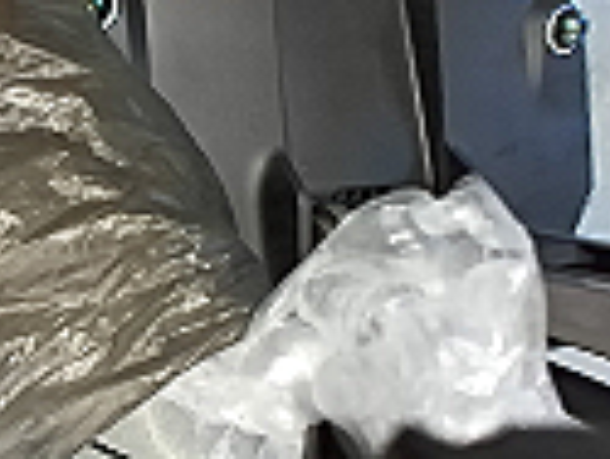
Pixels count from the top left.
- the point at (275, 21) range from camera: 19 in.
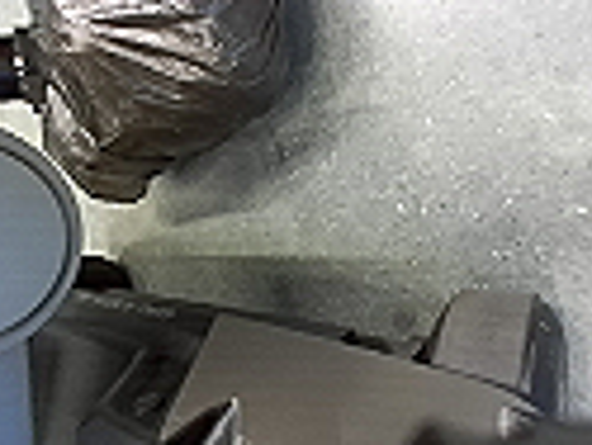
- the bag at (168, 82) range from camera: 14 in.
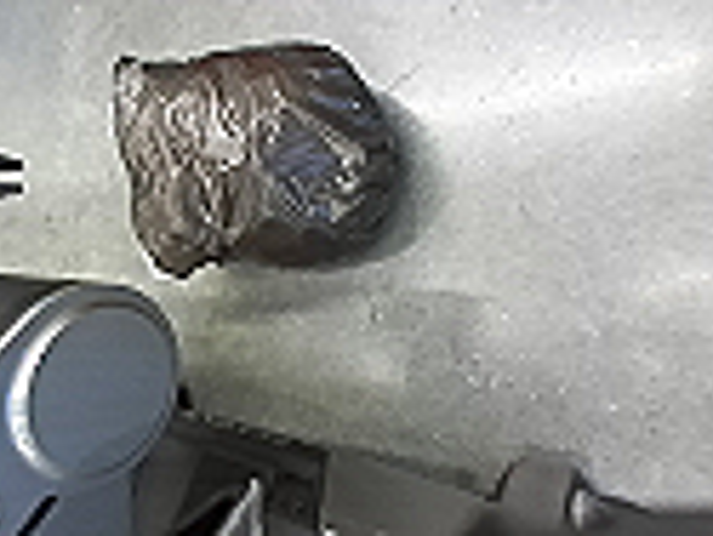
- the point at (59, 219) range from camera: 41 in.
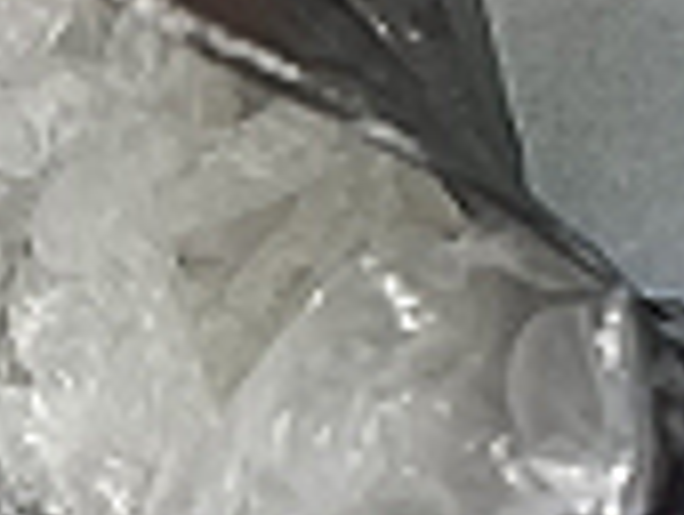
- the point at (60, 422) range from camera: 5 in.
